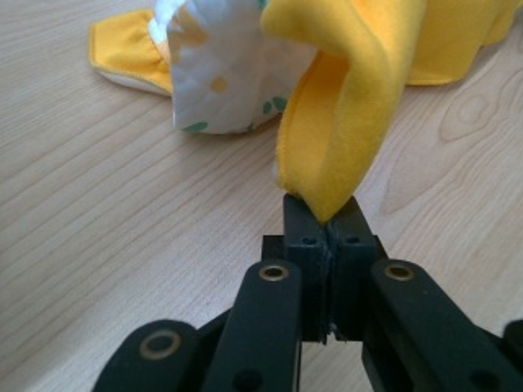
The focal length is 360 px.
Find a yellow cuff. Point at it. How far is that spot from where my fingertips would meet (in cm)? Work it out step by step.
Where the fingertips would meet: pixel (309, 219), depth ≈ 11.4 cm
Yellow cuff: pixel (126, 59), depth ≈ 18.2 cm
Ahead = object depth - fingertip depth = 18.2 - 11.4 = 6.8 cm
Right of the fingertips ≈ -8.8 cm
Down from the fingertips ≈ -7.8 cm
Total distance = √(ahead² + right² + down²) = √(6.8² + (-8.8)² + (-7.8)²) = 13.6 cm
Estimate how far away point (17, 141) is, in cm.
16.8
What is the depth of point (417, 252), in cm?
15.4
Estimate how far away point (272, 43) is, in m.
0.136
